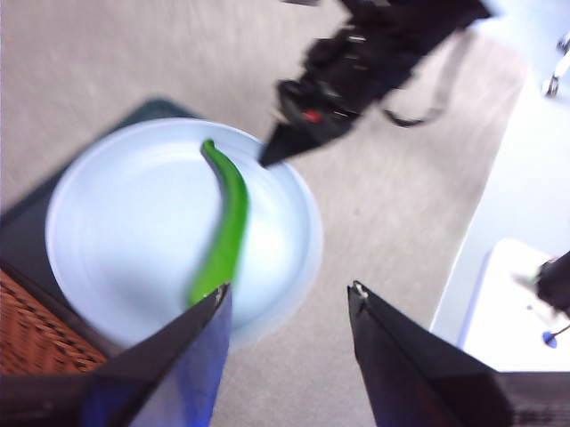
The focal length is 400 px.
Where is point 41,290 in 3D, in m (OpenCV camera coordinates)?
(-0.229, 0.070, 0.371)

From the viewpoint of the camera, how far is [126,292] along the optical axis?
1.063 feet

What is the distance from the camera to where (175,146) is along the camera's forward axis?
1.311 ft

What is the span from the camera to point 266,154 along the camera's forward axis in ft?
1.140

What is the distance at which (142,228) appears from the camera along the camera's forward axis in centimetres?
35.0

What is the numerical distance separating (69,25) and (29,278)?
402mm

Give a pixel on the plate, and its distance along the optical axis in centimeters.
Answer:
(134,214), 35.4 centimeters

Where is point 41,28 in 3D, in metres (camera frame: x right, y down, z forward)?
(-0.355, -0.263, 0.574)

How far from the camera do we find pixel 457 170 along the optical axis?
1.821 feet

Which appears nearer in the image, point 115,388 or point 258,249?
point 115,388

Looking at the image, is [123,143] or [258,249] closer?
[123,143]

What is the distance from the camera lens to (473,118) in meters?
0.619

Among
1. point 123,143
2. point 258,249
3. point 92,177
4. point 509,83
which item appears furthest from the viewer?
point 509,83

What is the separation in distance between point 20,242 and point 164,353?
15.31 inches

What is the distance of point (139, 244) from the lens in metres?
0.343

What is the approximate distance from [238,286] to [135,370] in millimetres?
315

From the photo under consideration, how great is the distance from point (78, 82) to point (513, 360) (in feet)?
2.004

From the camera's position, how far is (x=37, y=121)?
0.487m
